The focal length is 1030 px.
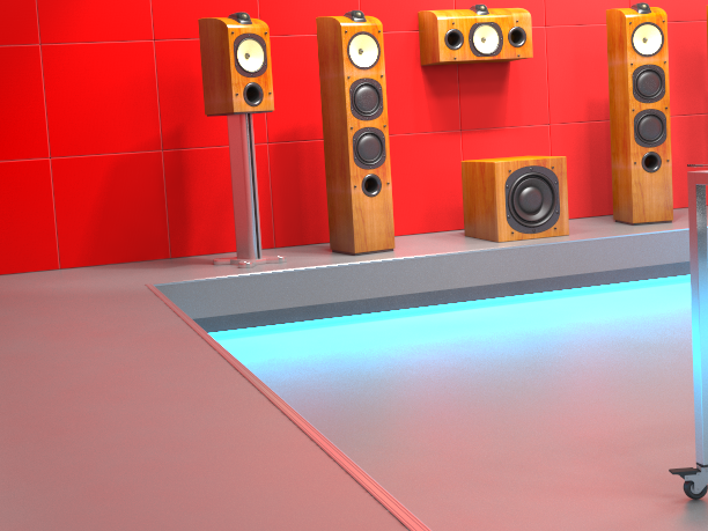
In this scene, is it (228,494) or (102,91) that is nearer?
(228,494)

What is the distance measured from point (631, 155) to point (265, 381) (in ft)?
7.85

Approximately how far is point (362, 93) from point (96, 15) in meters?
1.25

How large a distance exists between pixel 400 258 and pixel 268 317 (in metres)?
0.60

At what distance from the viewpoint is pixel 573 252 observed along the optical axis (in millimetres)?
4517

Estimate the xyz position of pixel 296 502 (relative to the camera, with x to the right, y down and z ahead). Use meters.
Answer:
(-0.09, 0.36, 1.56)

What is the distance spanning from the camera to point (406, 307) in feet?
14.8

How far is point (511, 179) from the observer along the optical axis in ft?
15.0

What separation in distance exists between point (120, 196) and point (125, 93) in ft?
1.53

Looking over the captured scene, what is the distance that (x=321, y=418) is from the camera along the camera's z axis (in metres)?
2.90

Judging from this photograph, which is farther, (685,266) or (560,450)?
(685,266)

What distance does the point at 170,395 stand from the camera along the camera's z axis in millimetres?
2242

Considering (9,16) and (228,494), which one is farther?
(9,16)

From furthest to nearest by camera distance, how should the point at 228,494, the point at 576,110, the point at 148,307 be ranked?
1. the point at 576,110
2. the point at 148,307
3. the point at 228,494

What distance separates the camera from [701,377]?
2.11m

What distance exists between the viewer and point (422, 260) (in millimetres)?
4283

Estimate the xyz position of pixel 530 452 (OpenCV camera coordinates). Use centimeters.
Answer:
(42, 45, 250)

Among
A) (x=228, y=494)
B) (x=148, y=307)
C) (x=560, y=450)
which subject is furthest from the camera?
(x=148, y=307)

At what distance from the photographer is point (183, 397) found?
222 cm

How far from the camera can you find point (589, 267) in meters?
4.55

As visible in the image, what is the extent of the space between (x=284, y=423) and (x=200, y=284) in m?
2.07

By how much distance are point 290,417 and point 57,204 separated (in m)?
2.85

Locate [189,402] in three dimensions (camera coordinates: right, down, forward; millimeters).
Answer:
(-350, 289, 2176)
